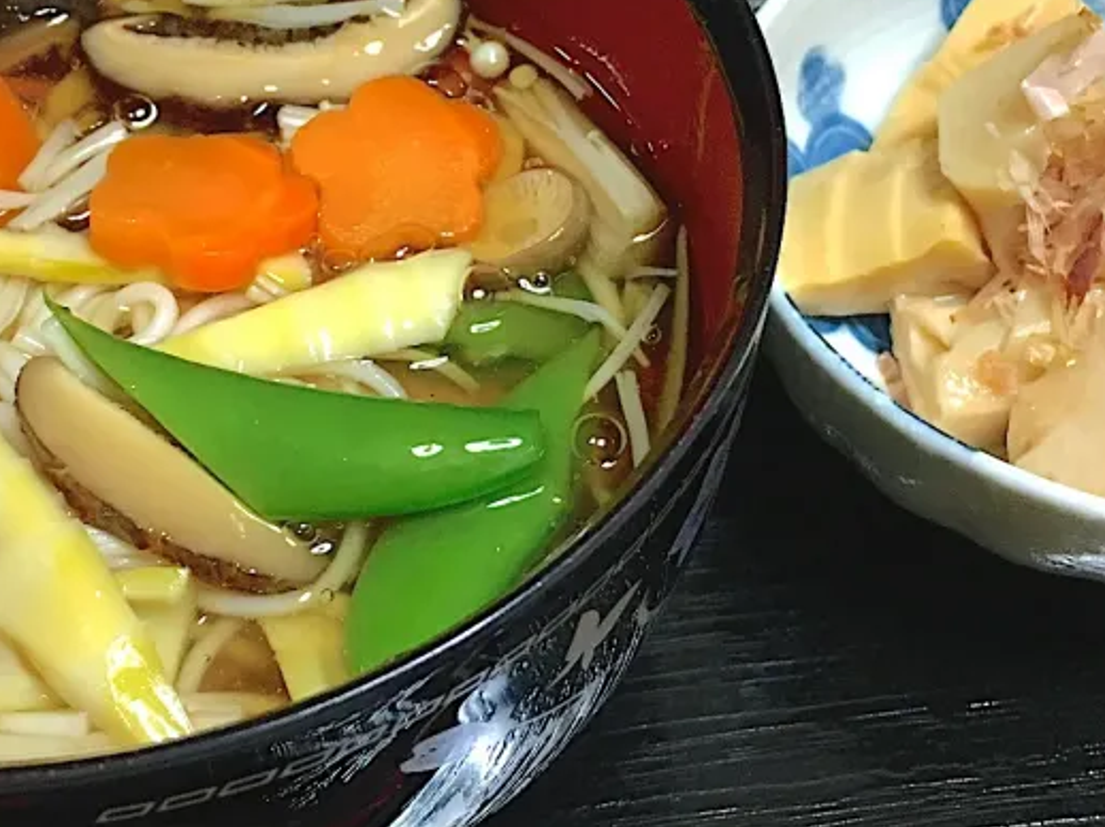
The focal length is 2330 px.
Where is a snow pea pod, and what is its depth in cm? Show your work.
Position in the image: (318, 435)
Edges: (58, 320), (523, 474)
Size in pixels = sqrt((523 - 58)^2 + (474 - 320)^2) = 490 px
Physical size: about 4.8 cm
Depth = focal length * physical size / size in pixels = 2330 * 4.8 / 490 = 22.8 cm
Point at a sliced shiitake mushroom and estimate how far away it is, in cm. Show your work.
Position in the image: (271, 52)
Edges: (92, 65), (459, 26)
Size in pixels = sqrt((459 - 92)^2 + (65 - 26)^2) = 369 px
Physical size: about 4.3 cm
Depth = focal length * physical size / size in pixels = 2330 * 4.3 / 369 = 27.2 cm
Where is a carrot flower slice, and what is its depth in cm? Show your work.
Position in the image: (199, 207)
Edges: (90, 207), (316, 209)
Size in pixels = sqrt((316 - 90)^2 + (209 - 207)^2) = 226 px
Physical size: about 2.5 cm
Depth = focal length * physical size / size in pixels = 2330 * 2.5 / 226 = 25.8 cm
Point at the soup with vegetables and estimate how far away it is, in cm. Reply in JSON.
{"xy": [114, 367], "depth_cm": 23.7}
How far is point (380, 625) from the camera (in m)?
0.22
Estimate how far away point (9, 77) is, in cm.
27.5
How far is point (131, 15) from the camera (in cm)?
28.2
